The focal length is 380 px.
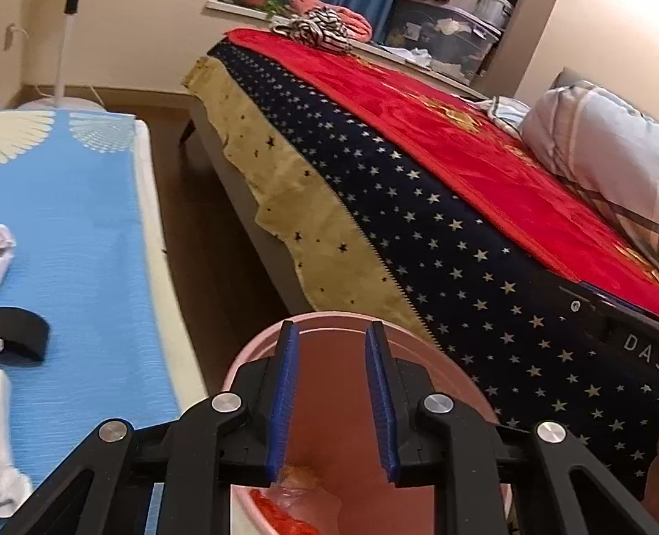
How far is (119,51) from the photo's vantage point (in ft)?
3.697

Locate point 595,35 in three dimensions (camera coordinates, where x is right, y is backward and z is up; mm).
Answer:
(1855, -1742, 1563)

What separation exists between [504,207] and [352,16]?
5.512ft

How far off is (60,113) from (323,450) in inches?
22.96

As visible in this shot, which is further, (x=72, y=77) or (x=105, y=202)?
(x=72, y=77)

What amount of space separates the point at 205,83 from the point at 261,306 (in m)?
0.671

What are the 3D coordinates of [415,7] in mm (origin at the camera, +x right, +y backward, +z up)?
(556, -1950, 1656)

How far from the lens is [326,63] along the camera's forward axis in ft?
2.265

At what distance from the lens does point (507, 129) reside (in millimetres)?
998

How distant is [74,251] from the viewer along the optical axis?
0.262 meters

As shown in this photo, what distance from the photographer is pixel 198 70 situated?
101.2cm

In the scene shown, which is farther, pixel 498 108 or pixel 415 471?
pixel 498 108

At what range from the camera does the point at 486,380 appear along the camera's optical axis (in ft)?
1.064

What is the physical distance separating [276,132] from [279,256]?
210mm

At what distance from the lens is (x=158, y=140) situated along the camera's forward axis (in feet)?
3.906

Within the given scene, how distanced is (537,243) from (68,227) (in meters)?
0.423

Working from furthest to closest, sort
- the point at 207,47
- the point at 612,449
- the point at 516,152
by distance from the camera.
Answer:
the point at 207,47 > the point at 516,152 > the point at 612,449

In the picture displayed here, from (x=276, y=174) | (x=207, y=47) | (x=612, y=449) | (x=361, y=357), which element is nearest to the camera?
(x=612, y=449)

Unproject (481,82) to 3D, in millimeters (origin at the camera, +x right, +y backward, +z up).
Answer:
(1037, -2190, 1243)

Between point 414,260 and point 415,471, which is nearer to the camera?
point 415,471

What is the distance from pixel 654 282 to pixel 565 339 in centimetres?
24.1

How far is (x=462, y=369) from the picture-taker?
13.53 inches

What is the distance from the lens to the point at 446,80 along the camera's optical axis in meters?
2.008
